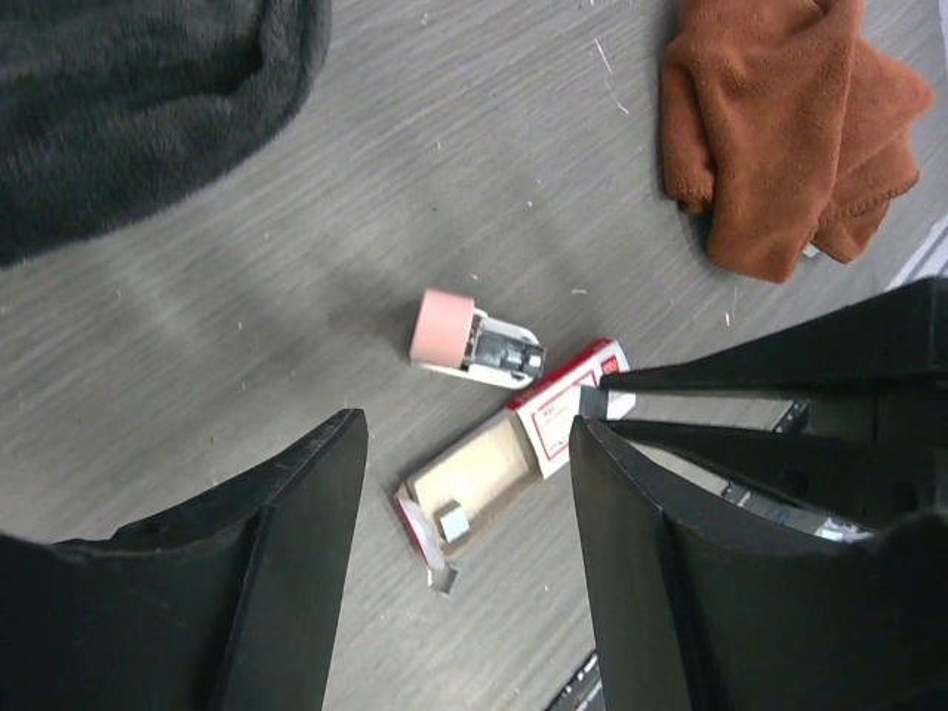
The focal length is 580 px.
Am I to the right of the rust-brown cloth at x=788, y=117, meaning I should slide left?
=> no
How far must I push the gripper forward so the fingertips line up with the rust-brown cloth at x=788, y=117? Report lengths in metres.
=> 0.198
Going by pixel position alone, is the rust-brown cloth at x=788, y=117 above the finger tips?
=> yes
